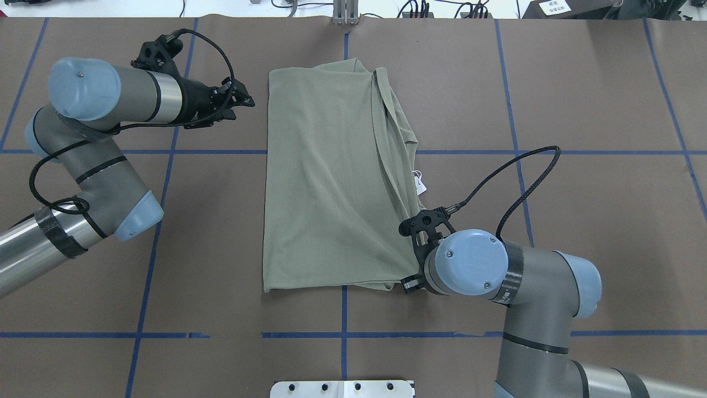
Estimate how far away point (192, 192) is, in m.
0.859
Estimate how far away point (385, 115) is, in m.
0.925
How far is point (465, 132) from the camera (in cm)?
92.5
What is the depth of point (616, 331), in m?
0.764
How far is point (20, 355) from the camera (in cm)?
73.4
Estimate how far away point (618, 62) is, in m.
0.989
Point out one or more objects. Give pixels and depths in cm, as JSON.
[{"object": "olive green long-sleeve shirt", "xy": [341, 147], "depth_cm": 88.9}, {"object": "aluminium frame post", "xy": [344, 12], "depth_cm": 99.2}, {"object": "white shirt neck tag", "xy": [421, 188], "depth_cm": 86.2}]
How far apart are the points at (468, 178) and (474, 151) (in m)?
0.070
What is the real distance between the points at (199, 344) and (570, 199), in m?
0.837
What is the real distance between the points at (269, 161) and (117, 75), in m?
0.405
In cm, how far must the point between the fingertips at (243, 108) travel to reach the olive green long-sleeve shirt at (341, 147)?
23.4
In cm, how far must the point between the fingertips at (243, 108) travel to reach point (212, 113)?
12.9
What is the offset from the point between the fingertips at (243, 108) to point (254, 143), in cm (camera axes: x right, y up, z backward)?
-1.1, -5.3, -12.8
